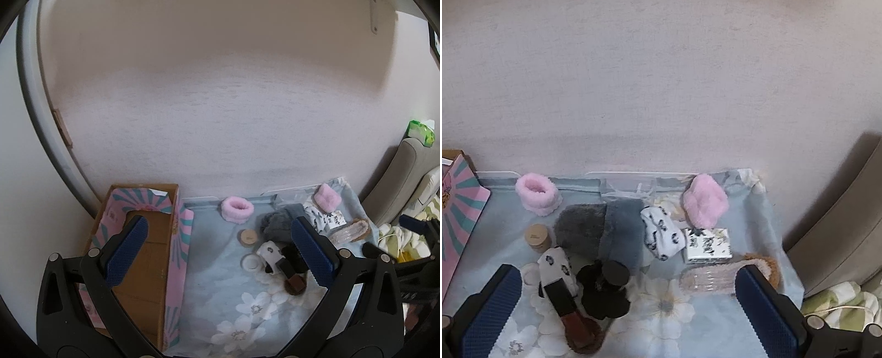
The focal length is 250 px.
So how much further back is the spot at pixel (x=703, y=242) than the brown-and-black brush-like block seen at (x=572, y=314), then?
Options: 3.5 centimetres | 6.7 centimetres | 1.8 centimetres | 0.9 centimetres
6.7 centimetres
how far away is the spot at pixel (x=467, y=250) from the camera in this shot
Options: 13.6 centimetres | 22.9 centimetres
22.9 centimetres
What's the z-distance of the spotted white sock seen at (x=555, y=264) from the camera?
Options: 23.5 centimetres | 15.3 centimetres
23.5 centimetres
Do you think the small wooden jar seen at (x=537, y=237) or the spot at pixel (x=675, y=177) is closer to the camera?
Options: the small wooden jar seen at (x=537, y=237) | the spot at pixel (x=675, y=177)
the small wooden jar seen at (x=537, y=237)
